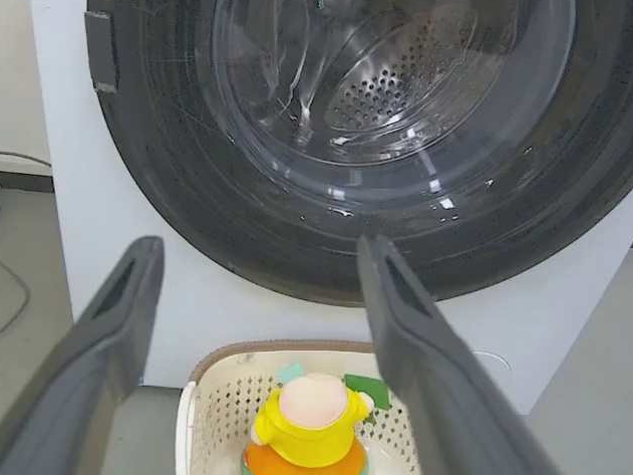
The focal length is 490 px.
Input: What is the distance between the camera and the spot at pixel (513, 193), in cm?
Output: The camera is 48.4 cm from the spot at pixel (513, 193).
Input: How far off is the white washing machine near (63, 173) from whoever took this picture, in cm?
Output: Somewhere near 46.7 cm.
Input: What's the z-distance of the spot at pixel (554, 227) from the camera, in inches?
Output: I'd say 19.0 in.
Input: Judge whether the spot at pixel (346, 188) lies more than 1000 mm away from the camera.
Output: No.
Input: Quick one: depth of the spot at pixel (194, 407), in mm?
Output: Approximately 501 mm.
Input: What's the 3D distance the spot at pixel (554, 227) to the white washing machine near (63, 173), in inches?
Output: approx 18.8 in
